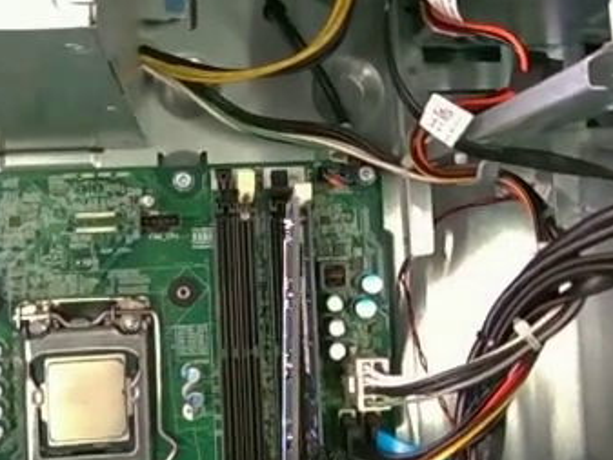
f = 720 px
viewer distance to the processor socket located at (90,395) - 265 mm
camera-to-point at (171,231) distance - 279 mm
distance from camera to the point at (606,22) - 286 mm
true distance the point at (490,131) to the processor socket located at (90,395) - 170 mm
